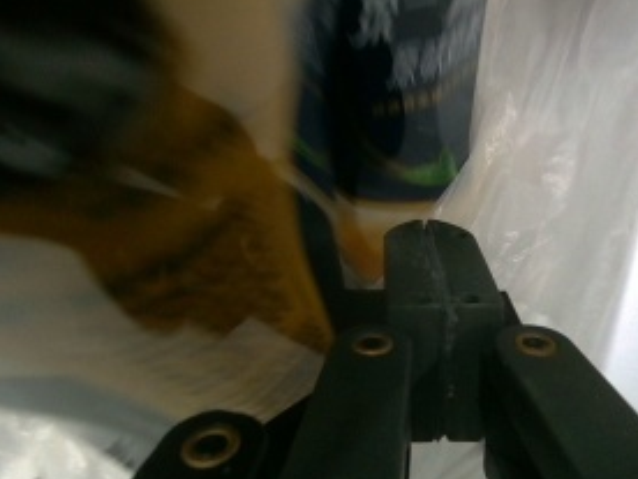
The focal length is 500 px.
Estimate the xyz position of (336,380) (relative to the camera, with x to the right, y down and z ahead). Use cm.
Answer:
(0.2, 1.8, 6.4)

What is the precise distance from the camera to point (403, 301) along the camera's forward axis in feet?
0.257

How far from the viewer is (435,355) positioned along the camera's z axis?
77 millimetres

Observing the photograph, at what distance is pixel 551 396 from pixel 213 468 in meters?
0.040

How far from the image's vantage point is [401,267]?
3.54 inches

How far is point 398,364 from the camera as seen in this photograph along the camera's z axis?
0.065m

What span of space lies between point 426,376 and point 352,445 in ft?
0.090

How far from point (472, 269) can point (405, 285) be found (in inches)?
0.55

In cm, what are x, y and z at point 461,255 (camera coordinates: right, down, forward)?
(2.7, 0.3, 9.3)

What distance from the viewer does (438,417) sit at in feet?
0.260

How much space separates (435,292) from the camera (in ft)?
0.263

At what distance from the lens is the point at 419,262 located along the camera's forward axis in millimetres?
91

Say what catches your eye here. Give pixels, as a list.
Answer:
- dark bottle label (407, 68)

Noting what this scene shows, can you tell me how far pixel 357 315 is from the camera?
0.093 metres

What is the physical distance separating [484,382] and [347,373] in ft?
0.081
